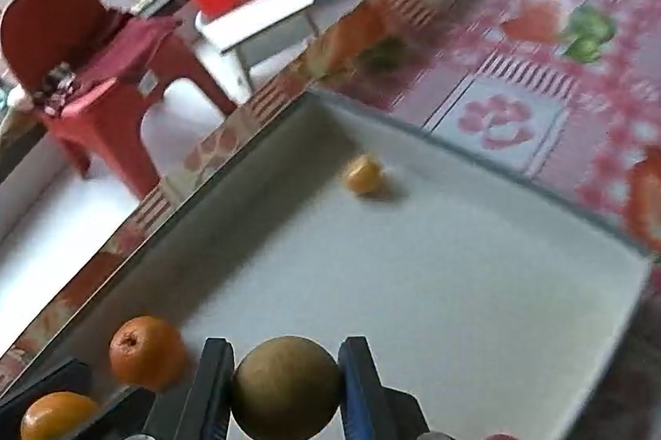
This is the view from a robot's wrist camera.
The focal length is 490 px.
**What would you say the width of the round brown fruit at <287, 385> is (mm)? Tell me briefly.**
Close to 27 millimetres.

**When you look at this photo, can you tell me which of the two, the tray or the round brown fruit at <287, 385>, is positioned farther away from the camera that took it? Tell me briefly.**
The farther one is the tray.

